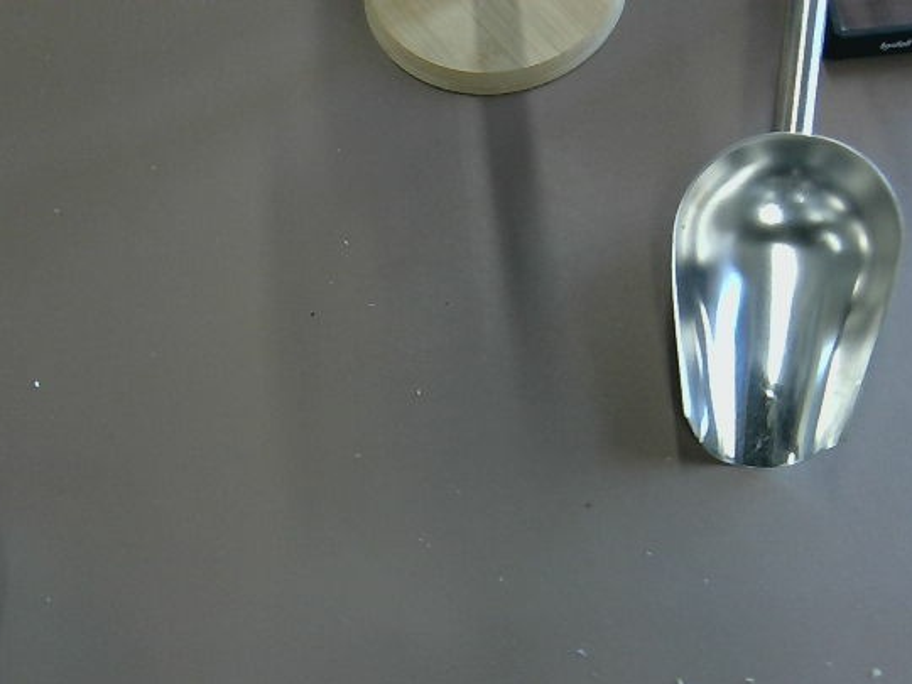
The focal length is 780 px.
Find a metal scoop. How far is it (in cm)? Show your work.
Pixel: (787, 237)
Endpoints: (674, 233), (901, 233)
Span in the image = 901 − 674 = 227 px
True span ≈ 9.6 cm
Depth = focal length × true span / span in the image = 780 × 9.6 / 227 = 33.0 cm
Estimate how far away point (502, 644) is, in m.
0.349
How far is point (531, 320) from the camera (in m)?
0.391
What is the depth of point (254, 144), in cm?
44.0
